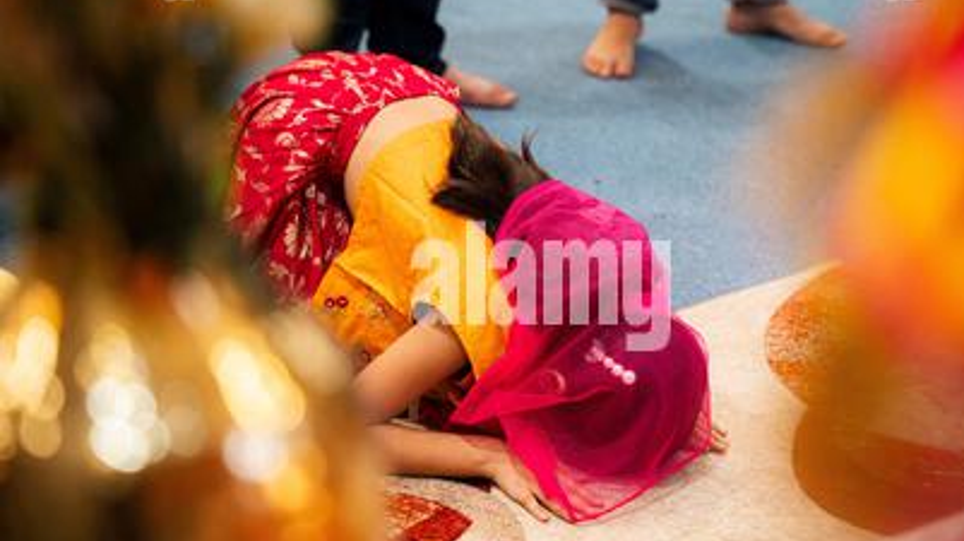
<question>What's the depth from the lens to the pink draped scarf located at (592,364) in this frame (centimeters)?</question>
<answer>Close to 353.5 centimeters.</answer>
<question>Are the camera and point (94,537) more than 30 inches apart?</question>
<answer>Yep.</answer>
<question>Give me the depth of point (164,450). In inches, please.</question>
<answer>Somewhere near 78.9 inches.</answer>
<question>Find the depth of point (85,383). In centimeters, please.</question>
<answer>Roughly 201.4 centimeters.</answer>
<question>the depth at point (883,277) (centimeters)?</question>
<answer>I'd say 200.0 centimeters.</answer>
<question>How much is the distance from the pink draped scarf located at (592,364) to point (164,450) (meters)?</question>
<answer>I'd say 1.586 meters.</answer>
